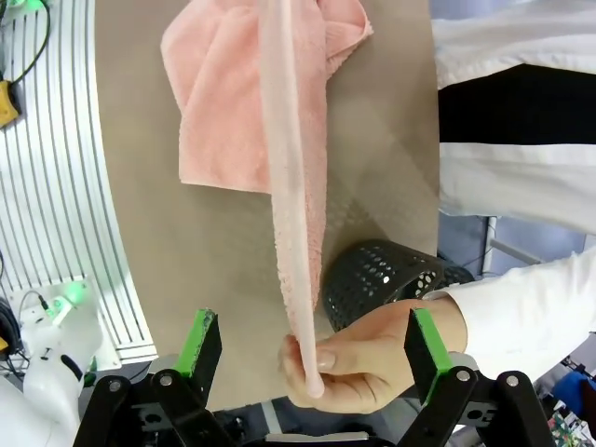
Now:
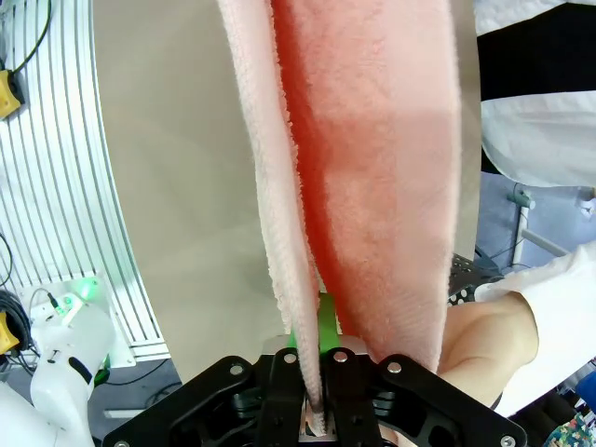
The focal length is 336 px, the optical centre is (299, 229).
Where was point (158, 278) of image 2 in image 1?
[148, 278]
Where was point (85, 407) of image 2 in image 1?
[76, 403]
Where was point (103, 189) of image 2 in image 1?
[94, 197]
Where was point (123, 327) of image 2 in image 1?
[110, 330]
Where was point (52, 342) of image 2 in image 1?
[43, 341]
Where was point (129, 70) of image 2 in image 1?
[126, 87]
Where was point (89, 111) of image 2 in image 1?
[83, 123]
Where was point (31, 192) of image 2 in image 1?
[24, 199]
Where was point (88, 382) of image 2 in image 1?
[78, 379]
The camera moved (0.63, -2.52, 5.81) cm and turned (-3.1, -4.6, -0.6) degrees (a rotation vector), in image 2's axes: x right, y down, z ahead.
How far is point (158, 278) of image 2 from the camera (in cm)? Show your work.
In image 1: (148, 278)
Lens distortion: too large to triangulate
Depth by eye ~ 48.7 cm
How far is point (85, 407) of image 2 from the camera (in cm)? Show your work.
In image 1: (76, 403)
Lens distortion: too large to triangulate
Depth by eye ~ 43.7 cm
